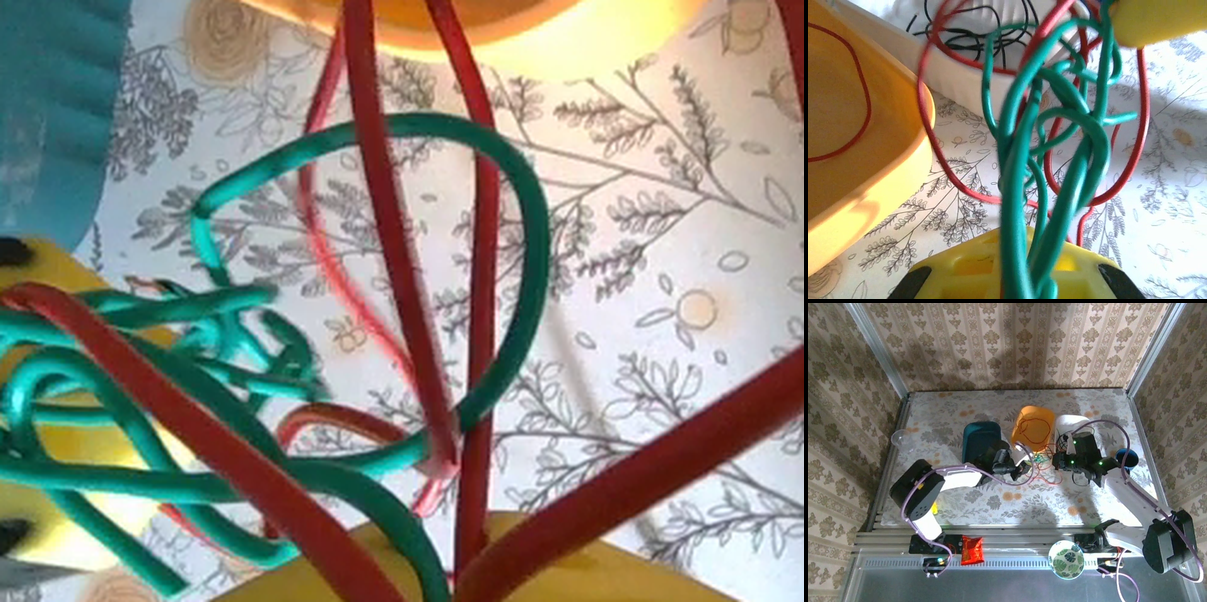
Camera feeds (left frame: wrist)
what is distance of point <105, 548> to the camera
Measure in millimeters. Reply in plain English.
The distance from the camera to point <105, 548> is 156 mm.
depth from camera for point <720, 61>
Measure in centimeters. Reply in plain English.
Point <720, 61> has a depth from the camera of 21.2 cm.
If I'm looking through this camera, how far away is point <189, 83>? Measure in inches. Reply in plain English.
The camera sees point <189, 83> at a depth of 11.9 in.
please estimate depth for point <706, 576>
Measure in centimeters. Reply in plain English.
The range from the camera to point <706, 576> is 20.9 cm.
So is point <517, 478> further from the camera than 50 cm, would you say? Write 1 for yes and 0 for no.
0
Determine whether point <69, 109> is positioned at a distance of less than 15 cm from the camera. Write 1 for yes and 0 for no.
0
